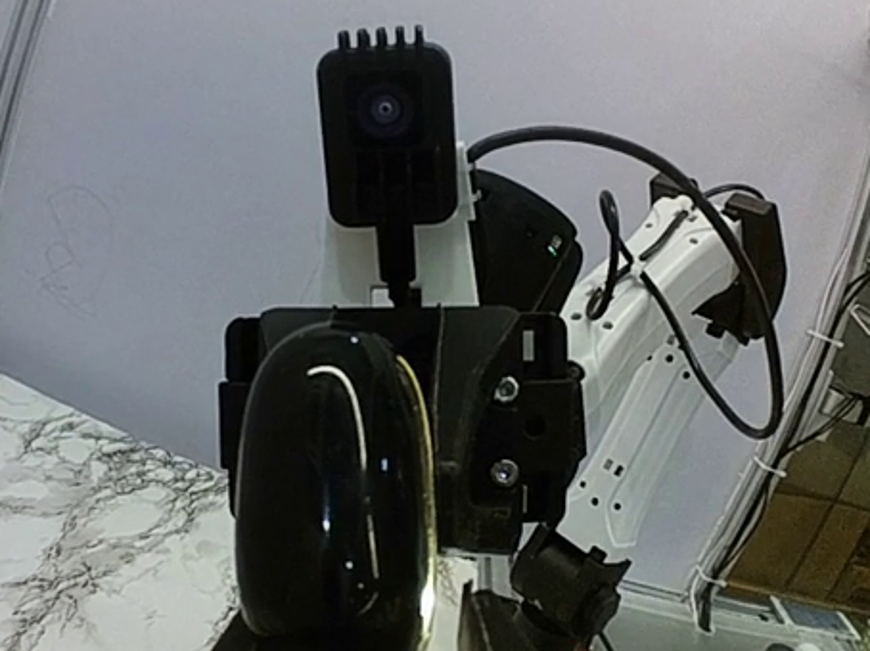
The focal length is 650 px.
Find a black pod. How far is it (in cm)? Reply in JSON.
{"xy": [336, 487], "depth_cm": 7.7}
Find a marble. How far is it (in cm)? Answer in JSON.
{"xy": [2, 563], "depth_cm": 41.7}
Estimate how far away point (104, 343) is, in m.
0.751
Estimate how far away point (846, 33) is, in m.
0.564
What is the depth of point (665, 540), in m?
0.671
